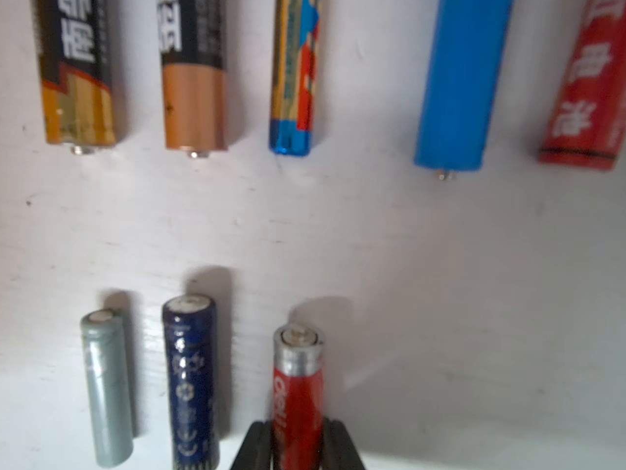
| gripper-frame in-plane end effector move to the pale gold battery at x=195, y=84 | 20 mm to the left, then 86 mm up |
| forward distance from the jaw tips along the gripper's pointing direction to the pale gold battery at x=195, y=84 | 11 mm |
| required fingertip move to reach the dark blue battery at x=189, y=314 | 25 mm to the left, then 39 mm up, then 2 mm forward |
